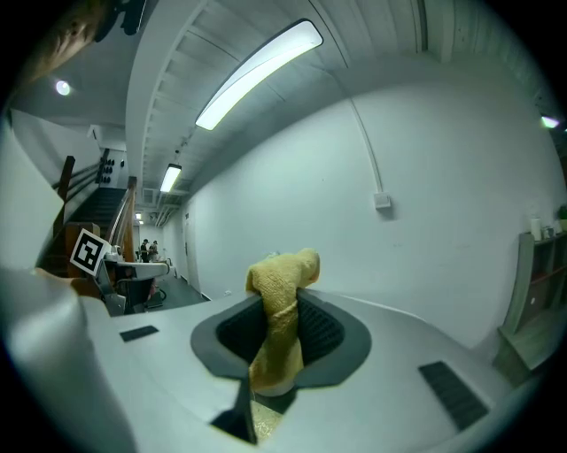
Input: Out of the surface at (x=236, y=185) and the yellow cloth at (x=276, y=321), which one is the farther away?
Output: surface at (x=236, y=185)
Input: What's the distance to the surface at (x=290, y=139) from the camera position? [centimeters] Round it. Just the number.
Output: 108
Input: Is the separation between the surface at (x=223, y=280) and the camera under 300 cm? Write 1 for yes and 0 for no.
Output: 1
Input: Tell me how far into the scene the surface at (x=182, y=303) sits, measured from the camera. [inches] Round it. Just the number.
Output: 78
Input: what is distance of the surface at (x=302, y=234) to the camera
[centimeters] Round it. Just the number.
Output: 100
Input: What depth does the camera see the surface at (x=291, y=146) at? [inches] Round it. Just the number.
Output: 42
